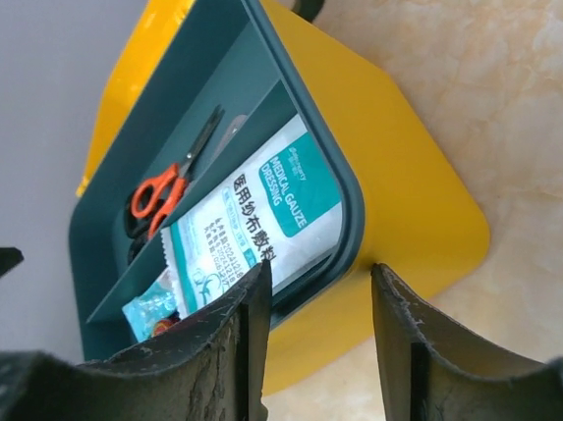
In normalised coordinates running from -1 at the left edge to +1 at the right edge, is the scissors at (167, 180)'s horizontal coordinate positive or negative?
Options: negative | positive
negative
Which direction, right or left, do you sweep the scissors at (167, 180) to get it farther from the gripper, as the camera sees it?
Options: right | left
left
